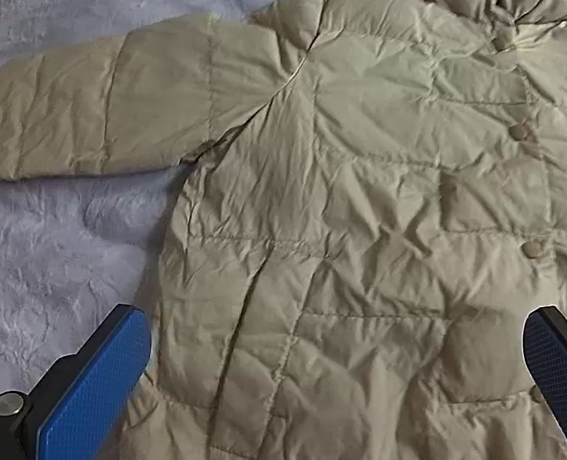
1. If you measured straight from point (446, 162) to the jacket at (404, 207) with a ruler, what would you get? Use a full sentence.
distance from point (446, 162) to the jacket at (404, 207) is roughly 5.7 cm
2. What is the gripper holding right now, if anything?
Nothing
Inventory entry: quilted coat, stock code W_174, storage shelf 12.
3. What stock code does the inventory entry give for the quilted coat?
The stock code for the quilted coat is W_174.
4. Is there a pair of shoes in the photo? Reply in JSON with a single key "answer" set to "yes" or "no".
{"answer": "no"}
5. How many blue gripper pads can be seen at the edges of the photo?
Two blue pads
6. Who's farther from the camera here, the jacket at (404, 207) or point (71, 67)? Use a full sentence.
Between the jacket at (404, 207) and point (71, 67), the more distant from the lens is point (71, 67).
